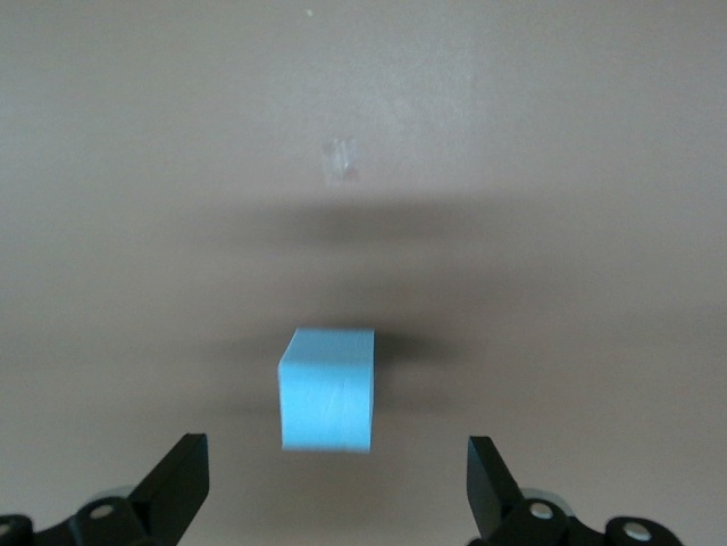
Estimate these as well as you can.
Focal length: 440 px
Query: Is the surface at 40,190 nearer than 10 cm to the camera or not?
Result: No
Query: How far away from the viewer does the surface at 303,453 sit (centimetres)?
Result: 36.6 cm or so.
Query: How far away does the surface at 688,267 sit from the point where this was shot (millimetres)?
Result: The depth is 307 mm.
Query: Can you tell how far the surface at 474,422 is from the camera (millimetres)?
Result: Close to 351 mm.
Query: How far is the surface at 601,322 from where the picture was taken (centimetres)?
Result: 32.2 cm from the camera.
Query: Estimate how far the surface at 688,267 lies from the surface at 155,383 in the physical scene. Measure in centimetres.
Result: Somewhere around 41.1 cm.
